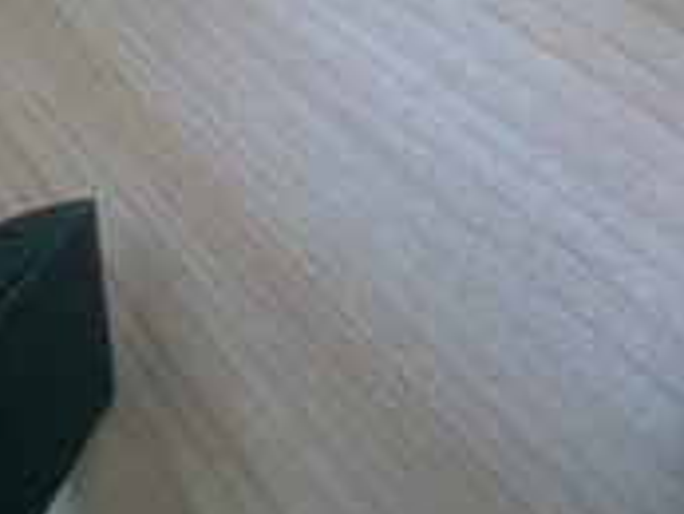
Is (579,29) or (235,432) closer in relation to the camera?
(235,432)

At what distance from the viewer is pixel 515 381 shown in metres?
0.100

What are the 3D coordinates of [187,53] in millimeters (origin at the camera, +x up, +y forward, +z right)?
(29, 121, -22)

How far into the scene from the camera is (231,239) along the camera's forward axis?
10.9 cm

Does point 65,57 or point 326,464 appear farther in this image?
point 65,57

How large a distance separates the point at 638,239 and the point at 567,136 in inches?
0.66

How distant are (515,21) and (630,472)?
6.4 cm

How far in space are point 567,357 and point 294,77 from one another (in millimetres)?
53

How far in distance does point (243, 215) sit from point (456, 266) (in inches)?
1.10

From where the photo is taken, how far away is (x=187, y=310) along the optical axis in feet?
0.345

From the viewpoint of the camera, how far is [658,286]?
103mm

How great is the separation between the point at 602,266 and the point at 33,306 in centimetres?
6.6

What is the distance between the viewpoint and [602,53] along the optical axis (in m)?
0.118

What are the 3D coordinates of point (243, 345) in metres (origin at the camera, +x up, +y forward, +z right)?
(-0.010, 0.103, -0.011)

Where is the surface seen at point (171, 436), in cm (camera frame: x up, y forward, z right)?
(-2.0, 9.9, -1.9)

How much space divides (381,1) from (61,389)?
72mm

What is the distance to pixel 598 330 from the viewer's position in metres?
0.102

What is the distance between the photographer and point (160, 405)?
3.97 inches

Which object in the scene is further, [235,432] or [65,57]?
[65,57]

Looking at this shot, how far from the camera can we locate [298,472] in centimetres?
9.7

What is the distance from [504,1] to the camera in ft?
0.401
